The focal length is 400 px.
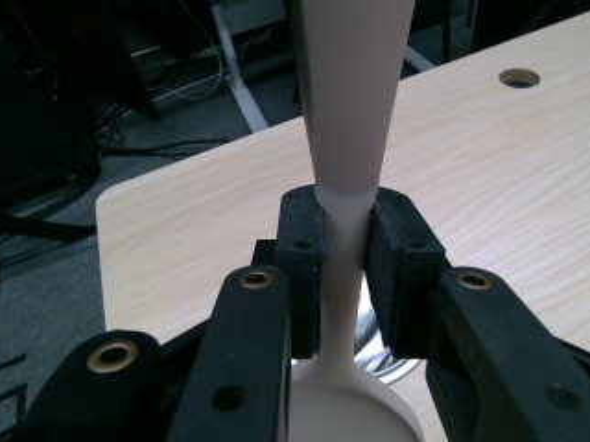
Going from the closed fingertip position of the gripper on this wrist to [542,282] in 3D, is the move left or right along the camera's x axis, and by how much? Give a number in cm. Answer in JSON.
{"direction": "right", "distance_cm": 18.9}

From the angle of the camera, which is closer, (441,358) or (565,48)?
(441,358)

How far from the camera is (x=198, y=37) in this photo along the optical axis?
1.928 metres

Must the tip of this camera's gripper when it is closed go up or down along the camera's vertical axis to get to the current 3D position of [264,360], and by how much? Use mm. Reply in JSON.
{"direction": "down", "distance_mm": 17}

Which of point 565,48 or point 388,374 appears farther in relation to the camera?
point 565,48

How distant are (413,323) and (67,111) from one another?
182.8 centimetres

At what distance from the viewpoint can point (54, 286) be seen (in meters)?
1.214

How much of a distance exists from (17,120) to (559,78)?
1437mm

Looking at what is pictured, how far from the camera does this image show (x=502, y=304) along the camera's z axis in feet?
0.217

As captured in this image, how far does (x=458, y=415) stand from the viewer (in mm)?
68

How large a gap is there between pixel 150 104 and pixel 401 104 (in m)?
1.257

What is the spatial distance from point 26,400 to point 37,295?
0.318 metres

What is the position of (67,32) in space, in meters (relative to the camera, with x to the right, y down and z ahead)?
(-0.877, -0.730, 1.583)

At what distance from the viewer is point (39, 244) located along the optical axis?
1337mm

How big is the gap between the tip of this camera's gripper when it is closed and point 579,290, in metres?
0.297

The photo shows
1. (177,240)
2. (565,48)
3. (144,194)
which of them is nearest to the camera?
(177,240)

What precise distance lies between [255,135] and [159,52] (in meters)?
1.796

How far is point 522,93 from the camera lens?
48.5cm

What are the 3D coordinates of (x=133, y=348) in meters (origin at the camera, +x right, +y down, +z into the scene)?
(-0.024, 0.020, 0.062)

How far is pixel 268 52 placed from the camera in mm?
1954

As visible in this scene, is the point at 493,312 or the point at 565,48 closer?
the point at 493,312

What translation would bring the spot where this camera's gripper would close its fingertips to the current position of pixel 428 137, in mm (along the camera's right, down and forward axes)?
(140, -99, 346)

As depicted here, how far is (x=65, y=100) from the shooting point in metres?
1.651

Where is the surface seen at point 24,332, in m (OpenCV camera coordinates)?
(-0.736, 0.305, 1.124)

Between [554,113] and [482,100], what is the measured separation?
0.082 m

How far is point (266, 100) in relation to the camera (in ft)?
5.554

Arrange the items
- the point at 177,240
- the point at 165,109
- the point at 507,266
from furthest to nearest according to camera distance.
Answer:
the point at 165,109 → the point at 177,240 → the point at 507,266
